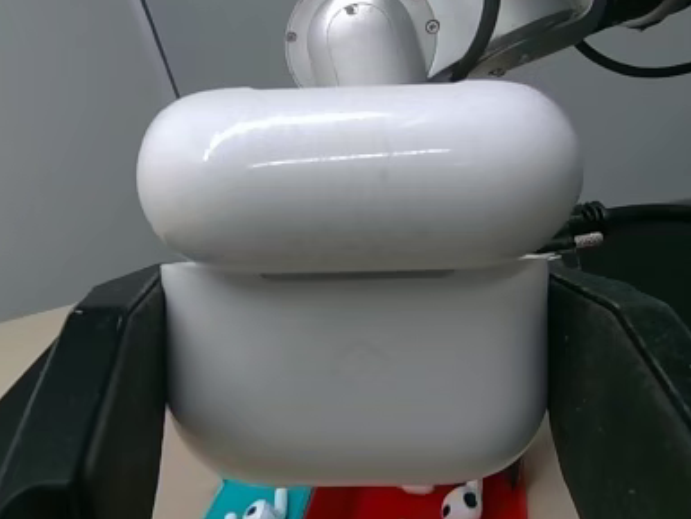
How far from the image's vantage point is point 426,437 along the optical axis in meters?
0.089

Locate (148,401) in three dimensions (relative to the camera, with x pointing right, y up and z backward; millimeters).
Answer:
(-24, -17, -84)

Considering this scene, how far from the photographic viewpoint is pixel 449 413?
89mm

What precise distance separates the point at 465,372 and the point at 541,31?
0.220 m

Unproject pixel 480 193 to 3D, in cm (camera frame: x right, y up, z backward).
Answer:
(1.4, 0.7, -7.7)

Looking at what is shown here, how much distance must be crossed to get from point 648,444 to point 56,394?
57 mm

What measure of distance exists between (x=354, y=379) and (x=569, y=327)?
2.7 cm

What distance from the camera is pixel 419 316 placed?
88 mm

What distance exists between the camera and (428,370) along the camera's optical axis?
0.088 metres

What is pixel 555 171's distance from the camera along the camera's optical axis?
3.09 inches

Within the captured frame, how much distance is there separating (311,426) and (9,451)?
3.8cm

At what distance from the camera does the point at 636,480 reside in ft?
0.239

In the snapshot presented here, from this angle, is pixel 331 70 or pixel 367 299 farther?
pixel 331 70

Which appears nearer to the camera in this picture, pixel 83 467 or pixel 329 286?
pixel 83 467

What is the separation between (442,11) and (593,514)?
0.218 m

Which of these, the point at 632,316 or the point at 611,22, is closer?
the point at 632,316

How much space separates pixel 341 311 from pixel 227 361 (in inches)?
0.62

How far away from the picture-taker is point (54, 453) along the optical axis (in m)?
0.061

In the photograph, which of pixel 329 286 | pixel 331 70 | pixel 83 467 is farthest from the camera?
pixel 331 70

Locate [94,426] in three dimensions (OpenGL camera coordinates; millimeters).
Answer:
(-23, -15, -64)

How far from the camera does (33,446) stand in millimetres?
61

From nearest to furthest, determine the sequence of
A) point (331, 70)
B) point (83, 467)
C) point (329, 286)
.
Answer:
point (83, 467), point (329, 286), point (331, 70)

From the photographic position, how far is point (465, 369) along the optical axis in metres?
0.088
